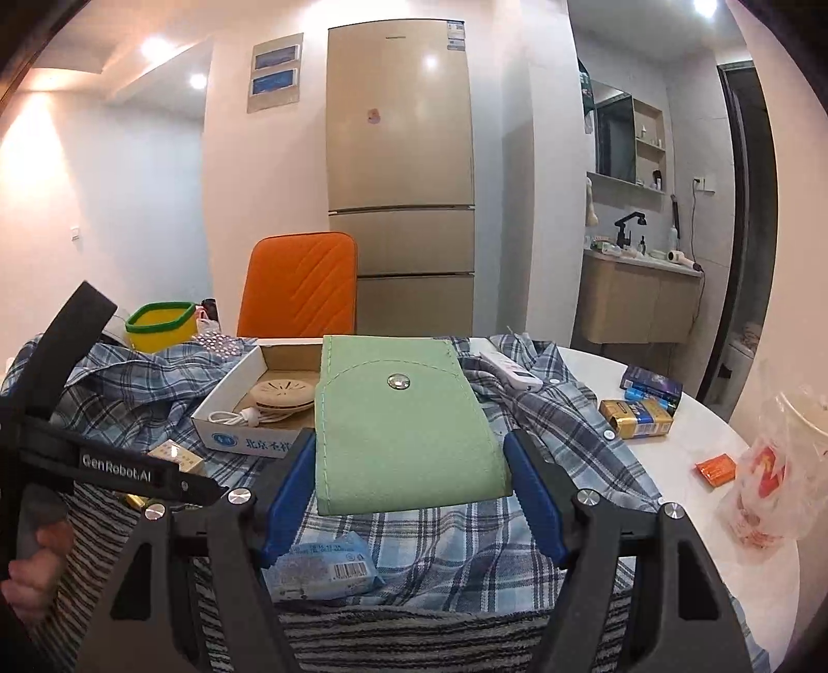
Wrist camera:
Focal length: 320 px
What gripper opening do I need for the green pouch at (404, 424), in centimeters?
I'd say 7.0 cm.
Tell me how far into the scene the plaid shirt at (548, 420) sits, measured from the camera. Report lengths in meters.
The camera is 0.289 m from the plaid shirt at (548, 420).
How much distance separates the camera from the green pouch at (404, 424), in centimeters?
It's about 12.3 cm away.
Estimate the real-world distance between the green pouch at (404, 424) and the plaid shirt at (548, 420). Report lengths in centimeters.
Best guess: 21.8 cm.
